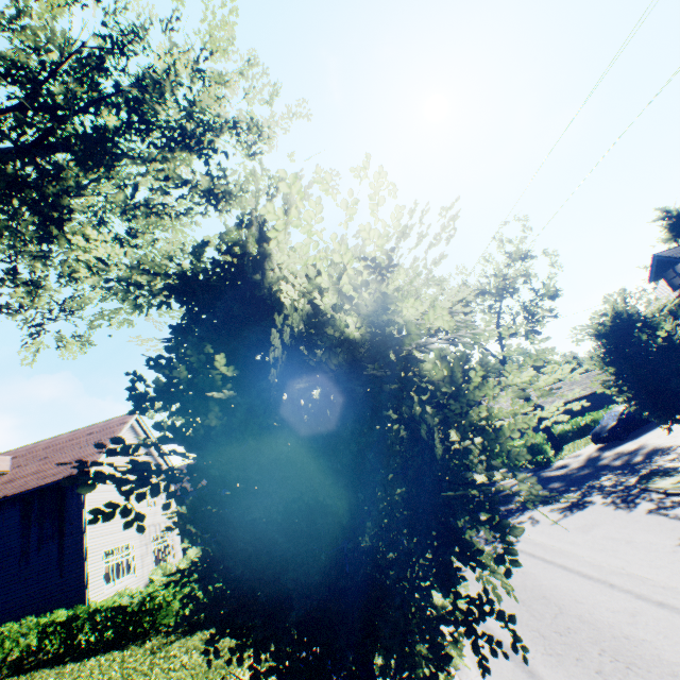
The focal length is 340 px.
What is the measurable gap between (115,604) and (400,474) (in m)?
16.8

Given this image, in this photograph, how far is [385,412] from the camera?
9.84ft

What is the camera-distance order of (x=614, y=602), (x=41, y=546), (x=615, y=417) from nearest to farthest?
(x=614, y=602), (x=41, y=546), (x=615, y=417)

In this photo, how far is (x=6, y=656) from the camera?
41.9 feet

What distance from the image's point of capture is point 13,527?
17922 millimetres

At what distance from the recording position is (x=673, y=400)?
34.7ft

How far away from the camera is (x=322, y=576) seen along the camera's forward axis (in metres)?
2.88

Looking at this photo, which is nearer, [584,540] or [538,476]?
[584,540]

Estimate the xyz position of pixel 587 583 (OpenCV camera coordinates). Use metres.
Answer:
(5.41, 5.34, 7.44)

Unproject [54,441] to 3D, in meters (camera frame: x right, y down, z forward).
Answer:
(-19.94, 7.09, 23.77)

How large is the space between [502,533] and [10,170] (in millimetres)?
7561

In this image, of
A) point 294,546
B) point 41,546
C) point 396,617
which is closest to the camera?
point 396,617

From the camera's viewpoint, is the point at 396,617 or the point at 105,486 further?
the point at 105,486

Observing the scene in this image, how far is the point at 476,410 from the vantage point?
110 inches

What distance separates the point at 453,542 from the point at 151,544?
2748cm

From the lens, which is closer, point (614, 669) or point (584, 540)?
point (614, 669)

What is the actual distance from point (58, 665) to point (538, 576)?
16049mm

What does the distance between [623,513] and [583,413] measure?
30.9m

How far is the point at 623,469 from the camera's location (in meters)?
15.7

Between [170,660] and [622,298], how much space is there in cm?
1841

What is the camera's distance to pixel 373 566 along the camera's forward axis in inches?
99.6

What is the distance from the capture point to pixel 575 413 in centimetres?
3625

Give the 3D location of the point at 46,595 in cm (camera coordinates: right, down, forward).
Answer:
(-1450, 1261, 1678)
